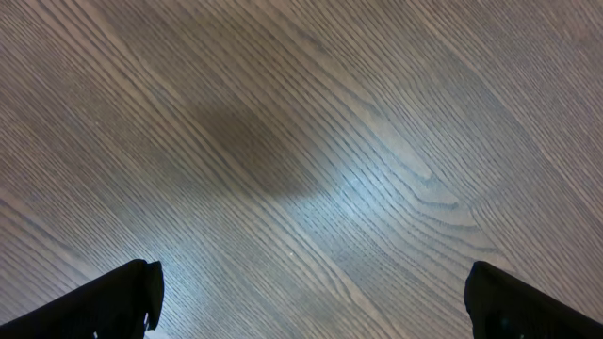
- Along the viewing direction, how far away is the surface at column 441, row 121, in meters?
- 0.276 meters
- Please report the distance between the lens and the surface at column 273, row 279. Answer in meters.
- 0.283 meters
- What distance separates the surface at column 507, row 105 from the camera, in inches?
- 11.0 inches
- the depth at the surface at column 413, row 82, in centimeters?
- 27.1 centimeters
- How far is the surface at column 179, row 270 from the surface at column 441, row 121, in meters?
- 0.273 meters
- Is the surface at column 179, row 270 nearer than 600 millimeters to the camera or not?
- Yes
